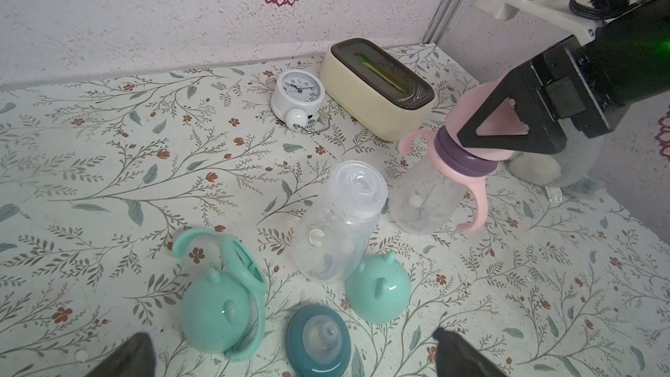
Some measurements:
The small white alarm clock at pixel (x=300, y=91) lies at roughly 0.47 m from the camera.
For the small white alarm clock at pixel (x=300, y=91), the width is 0.08 m.
